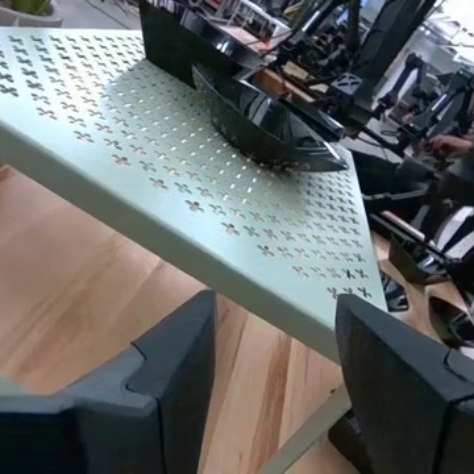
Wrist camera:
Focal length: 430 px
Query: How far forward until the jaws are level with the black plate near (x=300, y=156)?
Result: Roughly 13.0 centimetres ahead of the tips.
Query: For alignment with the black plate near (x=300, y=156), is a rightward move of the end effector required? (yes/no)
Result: yes
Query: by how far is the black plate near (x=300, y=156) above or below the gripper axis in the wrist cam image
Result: Target offset 2.0 centimetres up.
